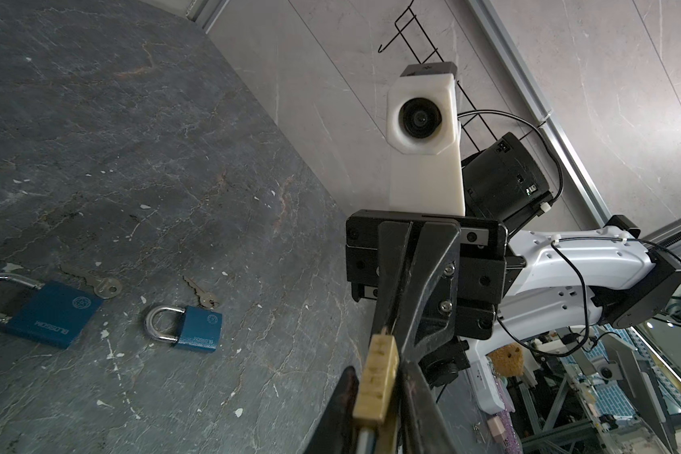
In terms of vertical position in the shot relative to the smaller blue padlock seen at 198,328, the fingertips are further down.
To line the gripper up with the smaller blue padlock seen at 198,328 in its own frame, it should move 17.4 cm left and 11.1 cm down.
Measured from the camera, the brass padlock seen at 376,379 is 7.7 cm away.
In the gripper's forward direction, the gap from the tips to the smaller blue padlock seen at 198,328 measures 13.5 cm.
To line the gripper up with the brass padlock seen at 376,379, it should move 0.1 cm left and 1.8 cm up.
